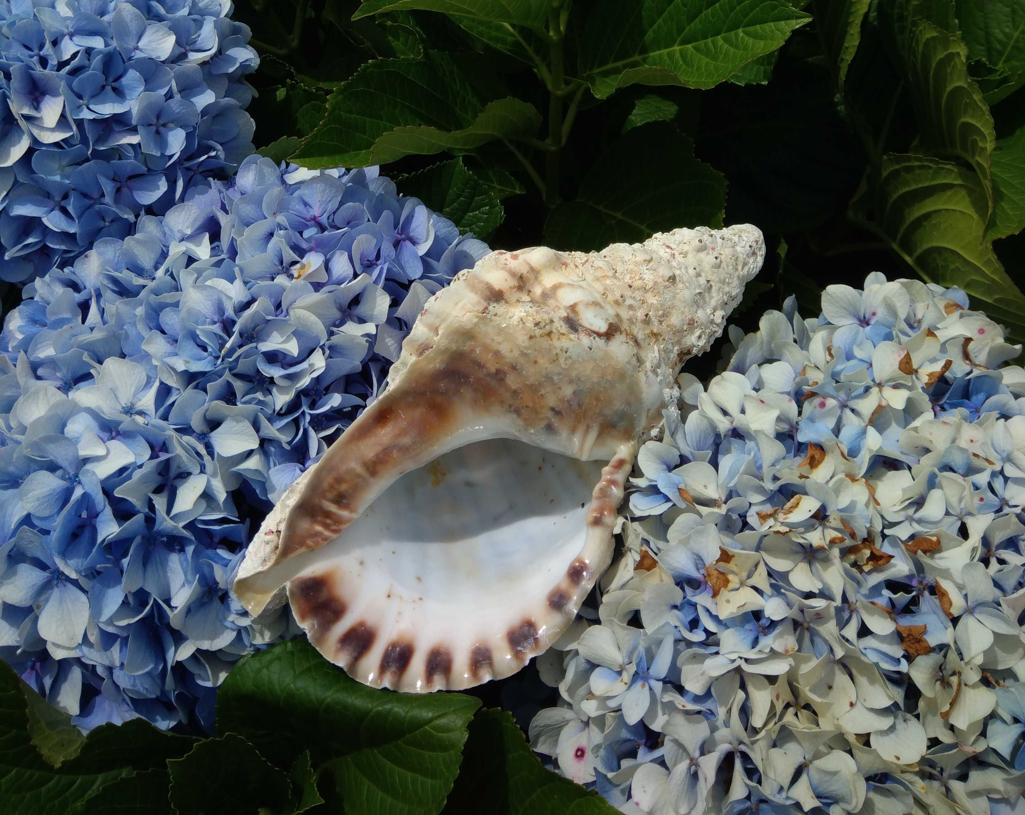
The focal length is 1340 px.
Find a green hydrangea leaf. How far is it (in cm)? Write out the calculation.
Position in the image: (410, 115)
Opposite edges: (293, 154), (531, 105)
Size in the image = √((531 - 293)² + (154 - 105)²) = 243 px
Real size ≈ 12.5 cm
Depth = focal length × real size / size in the image = 1340 × 12.5 / 243 = 68.9 cm
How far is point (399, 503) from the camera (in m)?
0.68
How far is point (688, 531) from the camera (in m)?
0.59
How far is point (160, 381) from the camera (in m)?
0.61
